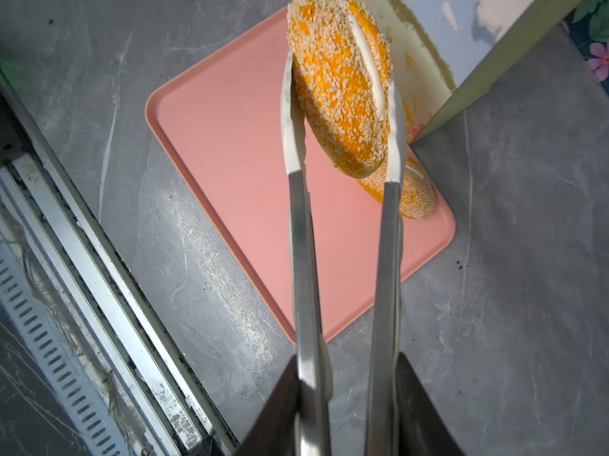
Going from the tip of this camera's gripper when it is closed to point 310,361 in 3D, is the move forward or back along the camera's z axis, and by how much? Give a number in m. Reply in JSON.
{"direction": "back", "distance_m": 0.021}

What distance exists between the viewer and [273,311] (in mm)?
345

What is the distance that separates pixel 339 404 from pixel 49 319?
37.7cm

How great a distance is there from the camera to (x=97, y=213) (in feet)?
1.267

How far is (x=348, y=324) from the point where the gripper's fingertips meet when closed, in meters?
0.267

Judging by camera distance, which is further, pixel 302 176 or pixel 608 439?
pixel 608 439

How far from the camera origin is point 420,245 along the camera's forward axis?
33.8cm

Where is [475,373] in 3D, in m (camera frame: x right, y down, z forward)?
(0.237, 0.190, 0.328)

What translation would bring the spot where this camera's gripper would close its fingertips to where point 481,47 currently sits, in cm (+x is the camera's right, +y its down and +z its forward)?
(11.0, -16.8, 6.6)

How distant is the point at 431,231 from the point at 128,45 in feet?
1.589

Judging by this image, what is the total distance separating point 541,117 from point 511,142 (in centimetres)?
6.4

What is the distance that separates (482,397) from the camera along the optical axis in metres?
0.326

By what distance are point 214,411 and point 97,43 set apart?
490 millimetres

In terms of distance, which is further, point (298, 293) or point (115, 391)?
point (115, 391)

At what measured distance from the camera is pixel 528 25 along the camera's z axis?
0.486 ft

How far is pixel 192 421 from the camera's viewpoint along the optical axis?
361mm

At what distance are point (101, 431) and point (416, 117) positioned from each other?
0.522 meters

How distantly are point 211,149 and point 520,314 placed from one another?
0.484 meters

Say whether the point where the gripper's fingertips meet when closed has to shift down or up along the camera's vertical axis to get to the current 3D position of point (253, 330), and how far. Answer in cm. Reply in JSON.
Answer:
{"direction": "down", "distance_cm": 7.9}

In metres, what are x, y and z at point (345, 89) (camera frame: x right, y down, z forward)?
(0.020, -0.060, 0.116)

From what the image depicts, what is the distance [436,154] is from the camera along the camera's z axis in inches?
13.58

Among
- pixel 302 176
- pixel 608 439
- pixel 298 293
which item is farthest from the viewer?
pixel 608 439

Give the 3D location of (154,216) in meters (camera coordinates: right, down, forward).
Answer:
(-0.194, -0.015, 0.379)

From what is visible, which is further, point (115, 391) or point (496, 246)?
point (115, 391)

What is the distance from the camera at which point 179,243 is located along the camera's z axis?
0.374 meters

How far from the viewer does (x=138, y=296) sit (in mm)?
381

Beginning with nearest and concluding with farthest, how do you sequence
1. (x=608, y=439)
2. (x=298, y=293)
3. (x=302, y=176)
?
(x=298, y=293) < (x=302, y=176) < (x=608, y=439)
